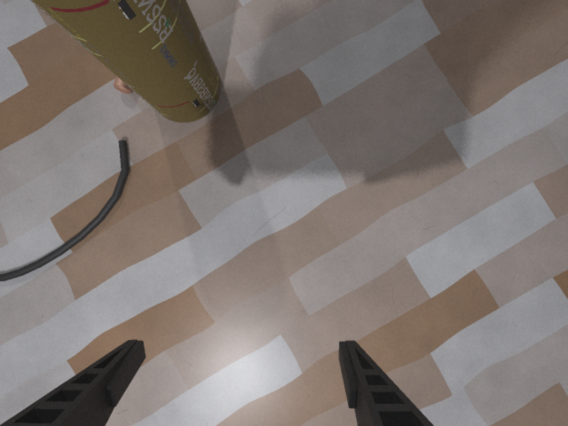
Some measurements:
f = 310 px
### Distance of the can near x=146, y=50 from the lens?
5.4 inches.

### I'd like to know the distance between the can near x=146, y=50 and the surface at x=352, y=261.
6.8 inches.

### What's the distance from my viewpoint to the surface at x=194, y=312?
8.7 inches.

### What is the depth value of the surface at x=392, y=330?
8.6 inches.

### Range to the surface at x=261, y=215?
8.8 inches.

